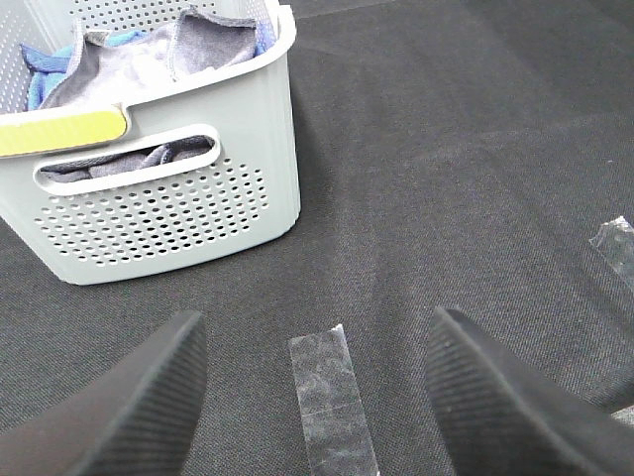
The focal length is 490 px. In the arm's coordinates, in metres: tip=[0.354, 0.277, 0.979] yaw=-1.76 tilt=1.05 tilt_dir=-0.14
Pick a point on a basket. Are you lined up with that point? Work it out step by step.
Basket: at (178, 209)
Where the gripper would land if it went straight down: below the image
Gap right in the image ≈ -0.115 m
Gap up in the image ≈ 0.190 m
Image right, in the arm's axes = (cos(yaw), sin(yaw)) = (cos(-1.76), sin(-1.76)) = (-0.188, -0.982)
Image up, in the arm's axes = (-sin(yaw), cos(yaw)) = (0.982, -0.188)
Move = gap right × image right + gap up × image up = -0.115 × (-0.188, -0.982) + 0.190 × (0.982, -0.188) = (0.208, 0.077) m
Target = tip + move = (0.354, 0.277) + (0.208, 0.077) = (0.562, 0.354) m
Length of the move = √(0.208² + 0.077²) = 0.222 m
Lined up (within 0.02 m)? 0.222 ≥ 0.02, so no
